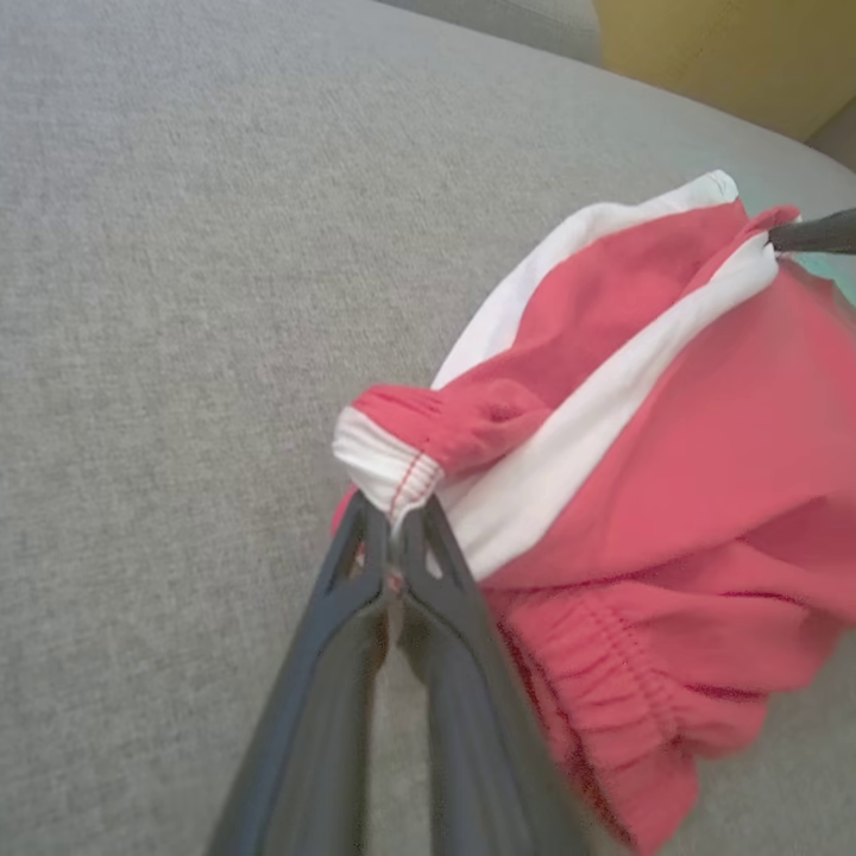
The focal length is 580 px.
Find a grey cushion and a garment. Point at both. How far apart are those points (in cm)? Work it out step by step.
Grey cushion: at (50, 239), depth ≈ 13.8 cm
Garment: at (700, 455), depth ≈ 14.5 cm
Gap across the image ≈ 16.9 cm
Depth gap = 14.5 − 13.8 = 0.7 cm
Distance = √(gap across the image² + depth gap²) = √(16.9² + 0.7²) = 16.9 cm
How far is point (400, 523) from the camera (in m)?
0.092
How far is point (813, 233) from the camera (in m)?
0.255
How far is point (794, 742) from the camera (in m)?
0.172
